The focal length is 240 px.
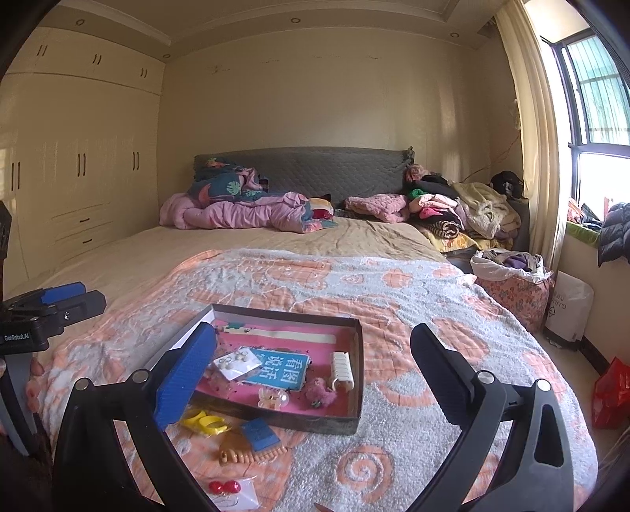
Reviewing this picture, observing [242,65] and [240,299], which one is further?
[242,65]

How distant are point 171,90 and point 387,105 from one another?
2.646 meters

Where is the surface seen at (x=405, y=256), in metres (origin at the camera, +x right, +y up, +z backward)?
(0.370, 0.007, -0.925)

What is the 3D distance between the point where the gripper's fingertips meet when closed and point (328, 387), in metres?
0.199

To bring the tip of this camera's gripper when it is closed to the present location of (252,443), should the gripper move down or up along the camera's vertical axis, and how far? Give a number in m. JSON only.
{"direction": "down", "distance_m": 0.157}

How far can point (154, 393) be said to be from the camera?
0.190ft

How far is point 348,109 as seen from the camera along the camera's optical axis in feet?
6.745

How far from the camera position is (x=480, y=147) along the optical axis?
191.4cm

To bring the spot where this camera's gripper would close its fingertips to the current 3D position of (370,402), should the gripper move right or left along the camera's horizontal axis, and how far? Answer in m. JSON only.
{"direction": "right", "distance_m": 0.076}

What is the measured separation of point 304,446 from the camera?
0.220 meters

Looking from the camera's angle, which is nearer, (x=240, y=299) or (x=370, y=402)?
(x=370, y=402)

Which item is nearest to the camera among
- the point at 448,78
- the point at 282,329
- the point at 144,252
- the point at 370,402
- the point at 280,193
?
the point at 370,402

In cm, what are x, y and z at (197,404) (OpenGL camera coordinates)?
(-15.5, -19.6, -25.4)

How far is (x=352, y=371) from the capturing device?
1.115 feet

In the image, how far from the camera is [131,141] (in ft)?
6.365

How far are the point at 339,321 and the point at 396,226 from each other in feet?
4.108

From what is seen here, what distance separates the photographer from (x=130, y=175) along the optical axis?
205.9cm

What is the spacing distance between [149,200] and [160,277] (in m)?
2.480

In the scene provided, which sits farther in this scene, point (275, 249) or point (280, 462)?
point (275, 249)

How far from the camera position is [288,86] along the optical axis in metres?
2.045

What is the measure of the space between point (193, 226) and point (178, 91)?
7.067 ft

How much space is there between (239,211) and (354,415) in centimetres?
143.0

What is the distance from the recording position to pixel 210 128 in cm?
227.0

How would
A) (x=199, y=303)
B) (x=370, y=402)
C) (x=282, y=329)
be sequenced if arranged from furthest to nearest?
(x=199, y=303), (x=282, y=329), (x=370, y=402)

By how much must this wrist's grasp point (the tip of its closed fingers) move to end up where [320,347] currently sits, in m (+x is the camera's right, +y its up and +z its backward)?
(0.012, -0.119, -0.274)

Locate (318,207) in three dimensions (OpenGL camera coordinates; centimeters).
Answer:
(4.0, 41.2, -192.0)

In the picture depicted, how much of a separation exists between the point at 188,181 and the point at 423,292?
2769mm
